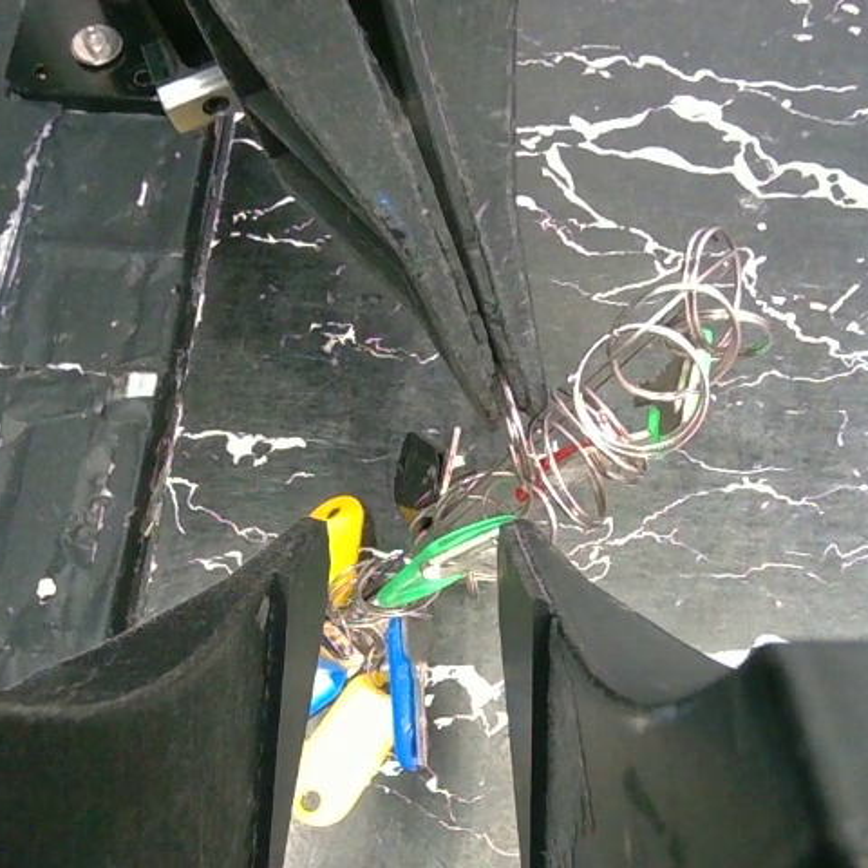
To get my fingers lined up with the yellow-tagged key seen at <349, 742>, which way and how far do I move sideways in cm? Use signs: + is left. 2.2
What depth does the camera see the yellow-tagged key seen at <349, 742> at in cm? 23.6
